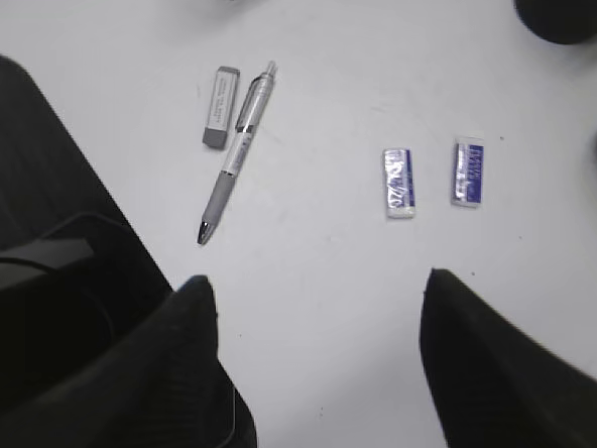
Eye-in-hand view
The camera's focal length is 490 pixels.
How far off are the gripper fingertips from the bottle near [563, 14]? Give it in inches. No need to be exact. Answer in JSON. Answer: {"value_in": 13}
Please say whether the pen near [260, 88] lies to the right of the robot's hand. Answer in JSON. Answer: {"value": false}
Along the approach axis, how far is the pen ahead of the jaws? Give it in inches. No need to be exact. Answer in JSON. Answer: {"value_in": 11}
